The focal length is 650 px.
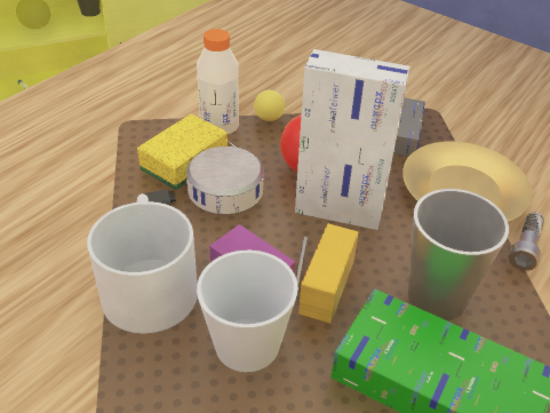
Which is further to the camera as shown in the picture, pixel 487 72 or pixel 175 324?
pixel 487 72

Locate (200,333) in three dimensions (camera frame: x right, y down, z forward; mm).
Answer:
(-67, 116, 597)

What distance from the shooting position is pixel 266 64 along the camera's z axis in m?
0.952

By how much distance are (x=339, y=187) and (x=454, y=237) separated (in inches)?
5.15

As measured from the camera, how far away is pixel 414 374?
52.3cm

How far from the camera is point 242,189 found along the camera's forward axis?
69.4cm

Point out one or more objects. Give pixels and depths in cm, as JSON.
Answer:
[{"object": "sponge", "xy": [178, 149], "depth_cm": 74.1}, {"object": "bolt", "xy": [527, 245], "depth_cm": 64.7}, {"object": "block", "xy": [327, 273], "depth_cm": 59.3}, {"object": "can", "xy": [225, 180], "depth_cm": 70.2}]

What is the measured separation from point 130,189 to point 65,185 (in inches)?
2.86

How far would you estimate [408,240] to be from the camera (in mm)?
691

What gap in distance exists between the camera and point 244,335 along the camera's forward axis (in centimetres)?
51.5

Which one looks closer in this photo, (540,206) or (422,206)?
(422,206)

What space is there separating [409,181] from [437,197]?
15.2 centimetres

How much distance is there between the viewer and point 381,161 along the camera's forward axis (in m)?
0.639

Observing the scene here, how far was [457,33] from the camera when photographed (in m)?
1.047

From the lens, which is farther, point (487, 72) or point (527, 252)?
point (487, 72)

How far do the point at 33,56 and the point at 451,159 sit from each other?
57.51 inches

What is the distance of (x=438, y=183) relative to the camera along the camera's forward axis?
2.482 feet

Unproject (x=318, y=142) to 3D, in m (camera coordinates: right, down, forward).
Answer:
(0.044, -0.064, 0.645)
